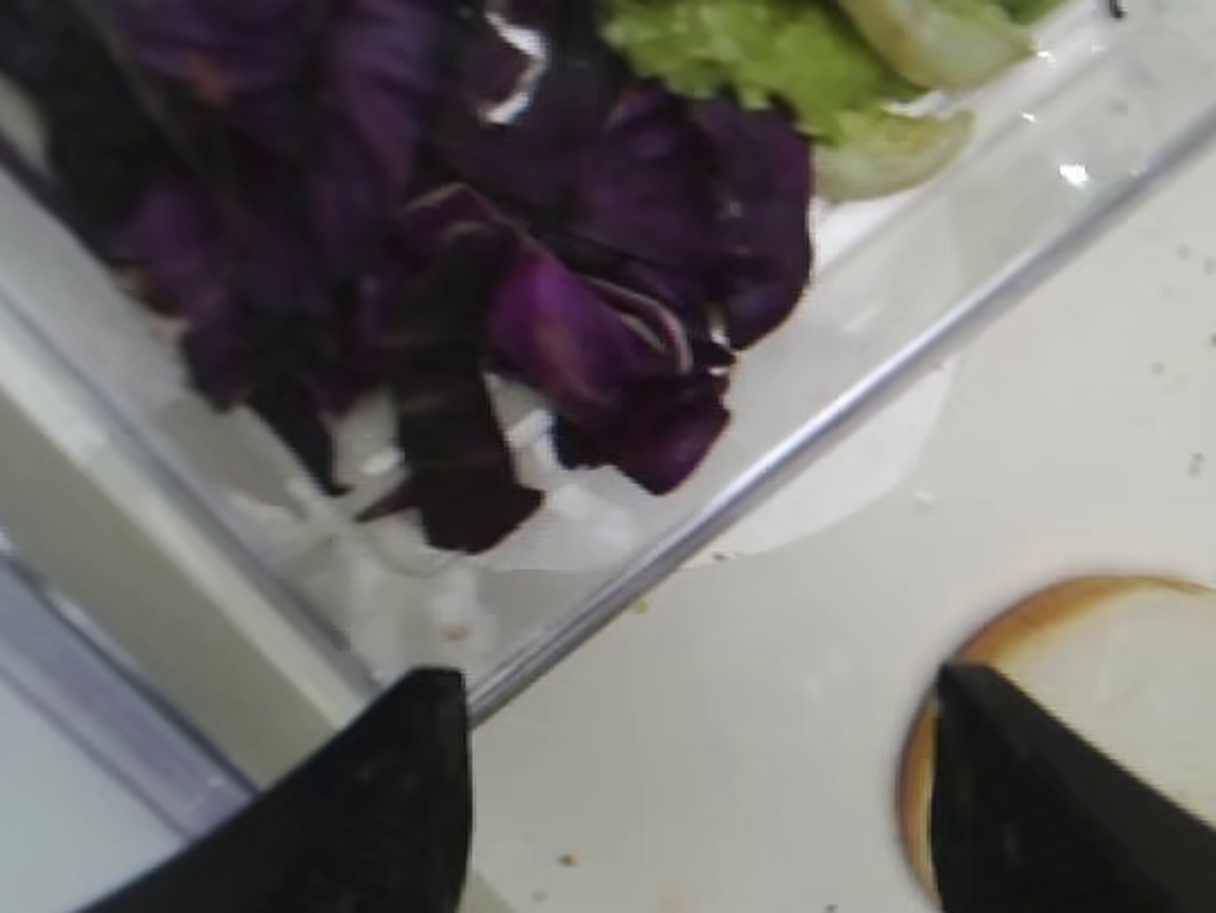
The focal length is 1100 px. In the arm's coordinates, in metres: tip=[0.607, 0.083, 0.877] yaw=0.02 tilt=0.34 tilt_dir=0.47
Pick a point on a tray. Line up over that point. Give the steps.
Tray: pixel (1117, 100)
Where the gripper would land: (551, 539)
Offset right in the image ≈ 0.114 m
Offset up in the image ≈ 0.079 m
Image right, in the arm's axes = (cos(yaw), sin(yaw)) = (cos(0.02), sin(0.02)) = (1.000, 0.020)
Image up, in the arm's axes = (-sin(yaw), cos(yaw)) = (-0.020, 1.000)
Move = offset right × image right + offset up × image up = 0.114 × (1.000, 0.020) + 0.079 × (-0.020, 1.000) = (0.112, 0.081) m
Target = tip + move = (0.607, 0.083) + (0.112, 0.081) = (0.719, 0.164) m
Length of the move = √(0.112² + 0.081²) = 0.138 m
Lined up before the move (within 0.02 m)? 0.138 ≥ 0.02, so no
